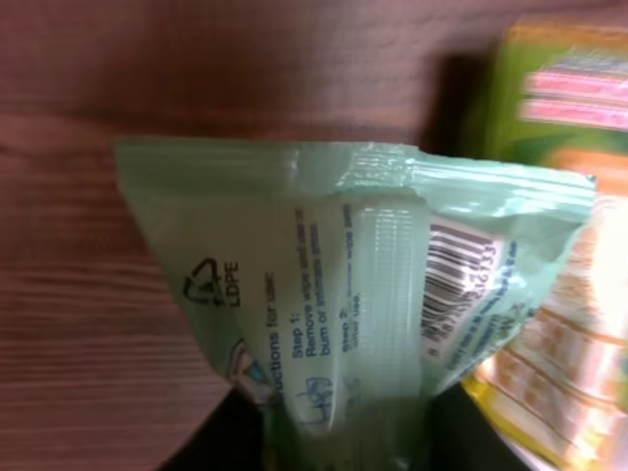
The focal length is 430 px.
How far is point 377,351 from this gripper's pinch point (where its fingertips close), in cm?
3.0

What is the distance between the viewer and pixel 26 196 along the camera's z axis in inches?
5.68

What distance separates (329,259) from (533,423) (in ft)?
0.296

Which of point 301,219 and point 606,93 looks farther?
point 606,93

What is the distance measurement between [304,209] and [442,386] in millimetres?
39

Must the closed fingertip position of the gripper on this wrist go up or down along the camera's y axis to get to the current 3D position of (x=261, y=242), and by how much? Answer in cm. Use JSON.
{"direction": "up", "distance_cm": 3.3}

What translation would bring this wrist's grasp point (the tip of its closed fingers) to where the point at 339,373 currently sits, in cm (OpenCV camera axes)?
(0.0, -1.1, -2.6)

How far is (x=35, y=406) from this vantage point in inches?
6.77

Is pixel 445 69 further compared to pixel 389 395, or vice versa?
pixel 445 69

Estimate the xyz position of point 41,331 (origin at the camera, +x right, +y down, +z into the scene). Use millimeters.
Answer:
(-101, 36, 161)

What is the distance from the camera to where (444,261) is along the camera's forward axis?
0.245 feet

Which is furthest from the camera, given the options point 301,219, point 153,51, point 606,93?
point 153,51

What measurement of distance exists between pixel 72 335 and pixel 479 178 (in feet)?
0.507

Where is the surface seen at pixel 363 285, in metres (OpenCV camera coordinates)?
(0.008, 0.008, 0.069)

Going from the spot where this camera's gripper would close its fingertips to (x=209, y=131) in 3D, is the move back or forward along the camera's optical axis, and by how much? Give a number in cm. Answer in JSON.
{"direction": "forward", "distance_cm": 4.4}

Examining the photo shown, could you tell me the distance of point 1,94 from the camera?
0.439ft

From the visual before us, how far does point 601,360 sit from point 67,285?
16.8cm

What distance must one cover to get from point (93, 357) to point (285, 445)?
0.400 ft

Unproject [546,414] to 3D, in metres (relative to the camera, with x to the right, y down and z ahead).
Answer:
(0.064, 0.049, 0.112)

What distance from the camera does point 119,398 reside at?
17.2 cm

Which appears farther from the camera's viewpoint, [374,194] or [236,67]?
[236,67]

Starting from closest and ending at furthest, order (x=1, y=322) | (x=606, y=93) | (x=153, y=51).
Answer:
1. (x=606, y=93)
2. (x=153, y=51)
3. (x=1, y=322)

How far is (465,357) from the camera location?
7.4 cm

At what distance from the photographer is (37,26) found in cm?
12.8

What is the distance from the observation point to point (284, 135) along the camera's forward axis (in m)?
0.140

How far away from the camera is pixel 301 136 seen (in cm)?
14.0

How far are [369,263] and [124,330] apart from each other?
12.7 centimetres
